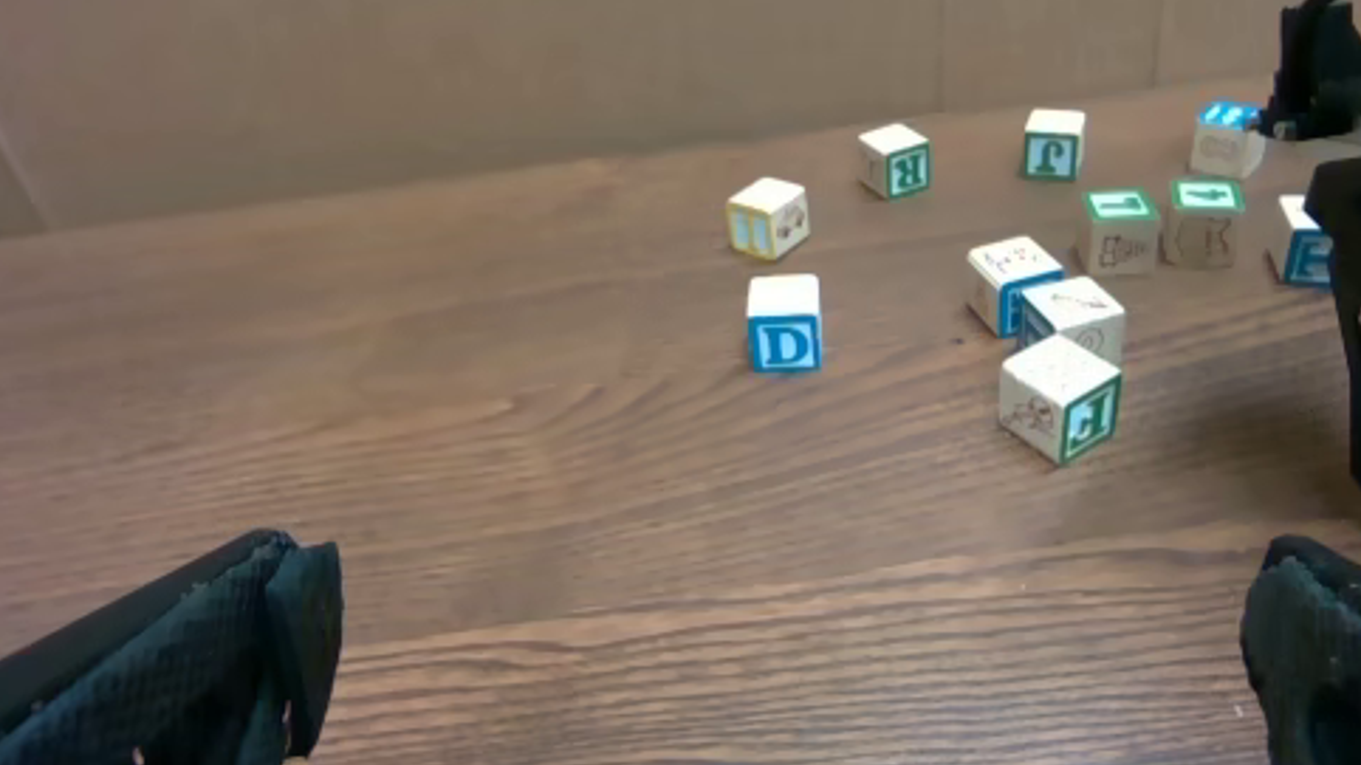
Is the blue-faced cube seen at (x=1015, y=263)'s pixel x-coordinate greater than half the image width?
yes
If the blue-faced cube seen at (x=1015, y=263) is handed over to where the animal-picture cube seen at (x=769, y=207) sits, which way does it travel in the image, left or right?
left
